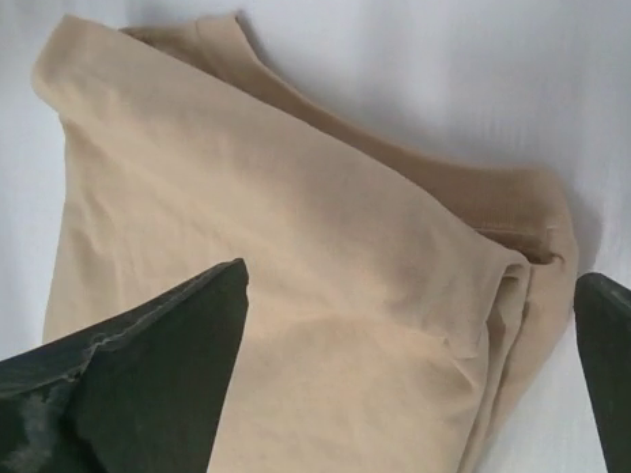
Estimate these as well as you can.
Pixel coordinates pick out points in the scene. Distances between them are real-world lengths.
[INFO] the spot at (332, 465) / the spot at (276, 123) distance: 14.5 cm.
[INFO] the spot at (535, 222) distance from viewpoint: 19.4 cm.
[INFO] the spot at (332, 465) camera distance: 25.4 cm.
[INFO] nearer item, the spot at (276, 123) vs the spot at (68, 231): The spot at (276, 123).
[INFO] distance from camera to the spot at (227, 205): 22.5 cm.
